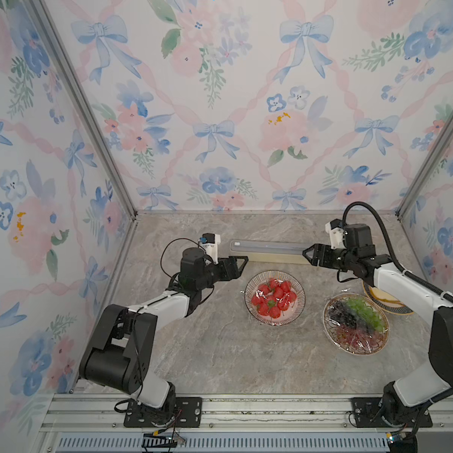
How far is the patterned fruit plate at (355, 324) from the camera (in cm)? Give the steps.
Physical size ≈ 20.2 cm
Edge pixels: (355, 293), (355, 355)
Apparent size = 355 - 293 = 62 px
Focal length ≈ 280 px
Depth = focal length × physical size / apparent size = 280 × 20.2 / 62 = 91.2 cm
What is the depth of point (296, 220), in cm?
121.9
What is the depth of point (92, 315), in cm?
97.9
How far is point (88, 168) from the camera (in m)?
0.944
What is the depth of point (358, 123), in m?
0.966
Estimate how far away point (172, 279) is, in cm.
73.5
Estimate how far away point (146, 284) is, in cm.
101.3
